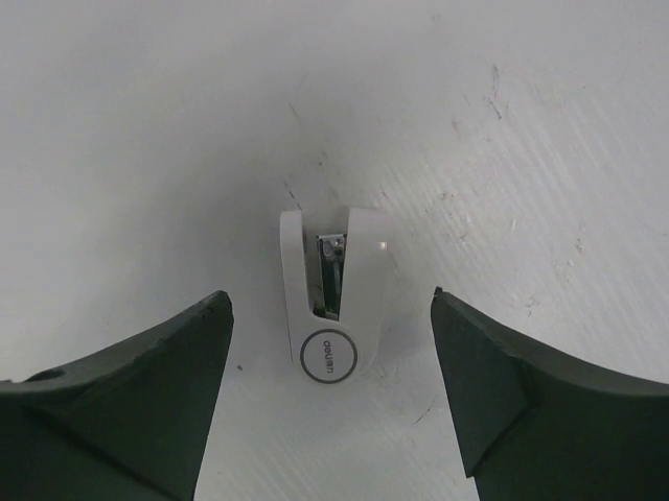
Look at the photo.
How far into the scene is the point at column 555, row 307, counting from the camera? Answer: 0.171 m.
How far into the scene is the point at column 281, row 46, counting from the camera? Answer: 0.160 m.
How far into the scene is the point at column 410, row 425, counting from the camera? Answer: 0.179 m.
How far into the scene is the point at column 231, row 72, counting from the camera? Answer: 0.162 m.
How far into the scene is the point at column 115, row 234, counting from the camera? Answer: 0.172 m.
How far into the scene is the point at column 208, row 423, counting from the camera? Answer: 0.123 m.
